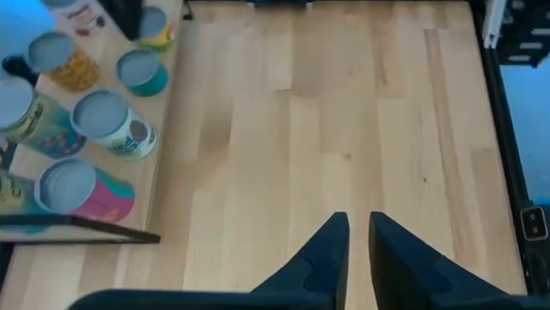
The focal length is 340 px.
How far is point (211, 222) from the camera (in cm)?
48.0
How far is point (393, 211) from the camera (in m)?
0.49
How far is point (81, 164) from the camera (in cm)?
37.5
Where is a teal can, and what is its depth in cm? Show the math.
Location: (141, 72)
Edges: (129, 50), (153, 95)
Size in the image = sqrt((153 - 129)**2 + (95 - 50)**2) = 51 px
Physical size ~ 7.1 cm
Depth = focal length * physical size / size in the image = 340 * 7.1 / 51 = 47.3 cm
